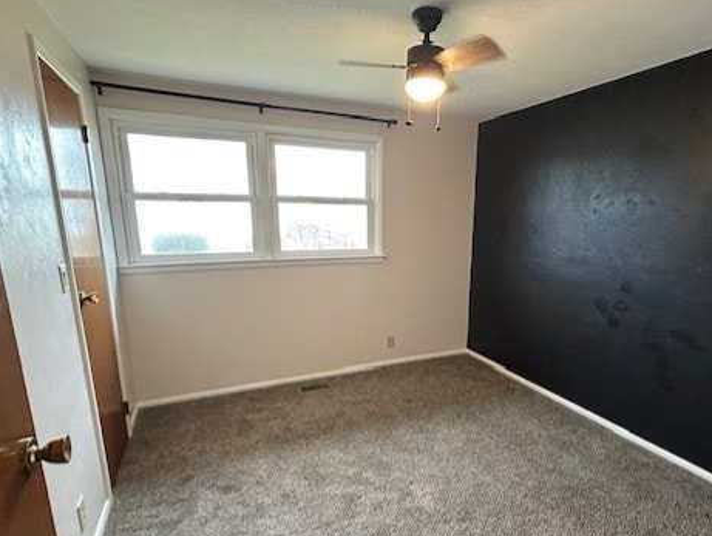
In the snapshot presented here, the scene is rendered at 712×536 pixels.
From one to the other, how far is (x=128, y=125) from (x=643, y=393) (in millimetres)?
3800

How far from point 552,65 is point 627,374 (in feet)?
6.51

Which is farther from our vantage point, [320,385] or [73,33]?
[320,385]

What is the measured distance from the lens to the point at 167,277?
3.09 meters

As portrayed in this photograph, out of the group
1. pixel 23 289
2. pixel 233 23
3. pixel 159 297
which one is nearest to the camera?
pixel 23 289

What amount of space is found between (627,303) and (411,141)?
2.18 metres

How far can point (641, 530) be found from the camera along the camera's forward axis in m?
1.66

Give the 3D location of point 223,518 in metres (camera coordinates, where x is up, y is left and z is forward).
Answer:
(-1.21, 0.63, 1.90)

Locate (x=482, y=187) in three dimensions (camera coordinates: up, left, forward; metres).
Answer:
(0.74, -1.21, 3.83)

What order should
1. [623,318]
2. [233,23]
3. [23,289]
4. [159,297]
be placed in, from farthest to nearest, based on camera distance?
[159,297]
[623,318]
[233,23]
[23,289]

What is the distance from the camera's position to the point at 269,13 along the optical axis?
1.98 metres

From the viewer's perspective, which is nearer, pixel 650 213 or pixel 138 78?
pixel 650 213

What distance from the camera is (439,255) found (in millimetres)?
3907

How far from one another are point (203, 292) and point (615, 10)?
2.98 meters

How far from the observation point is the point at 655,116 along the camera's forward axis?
2316mm

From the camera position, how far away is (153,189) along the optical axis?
3070mm

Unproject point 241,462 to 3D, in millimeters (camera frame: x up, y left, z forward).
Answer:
(-1153, 661, 2352)

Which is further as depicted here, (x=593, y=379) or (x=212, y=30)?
(x=593, y=379)

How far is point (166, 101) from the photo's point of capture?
300 cm

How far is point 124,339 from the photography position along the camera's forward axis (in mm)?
2972

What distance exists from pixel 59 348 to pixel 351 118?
255 cm

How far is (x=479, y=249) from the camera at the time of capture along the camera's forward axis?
154 inches

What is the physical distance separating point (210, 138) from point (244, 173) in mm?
321
